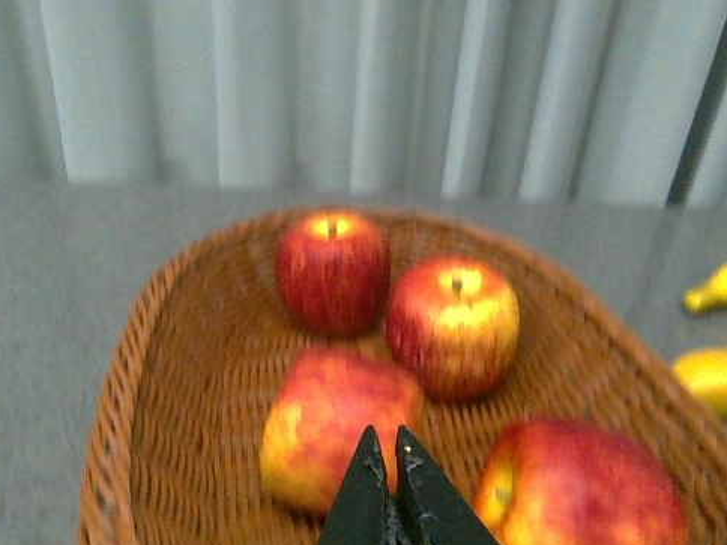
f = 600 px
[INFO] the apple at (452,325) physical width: 6.6 centimeters
